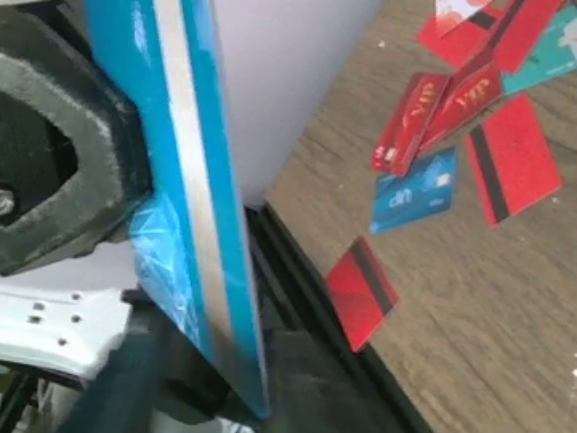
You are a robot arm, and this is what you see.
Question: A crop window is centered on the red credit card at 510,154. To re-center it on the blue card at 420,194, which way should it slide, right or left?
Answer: Left

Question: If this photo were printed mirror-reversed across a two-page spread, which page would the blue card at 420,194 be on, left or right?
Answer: Left

